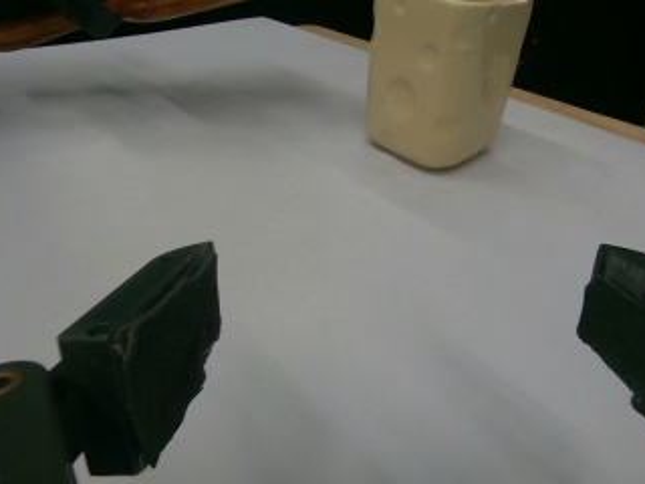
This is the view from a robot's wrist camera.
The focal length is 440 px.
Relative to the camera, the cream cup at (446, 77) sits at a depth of 263 mm.
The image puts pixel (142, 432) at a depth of 67 mm.
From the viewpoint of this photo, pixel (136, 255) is 238 mm away.
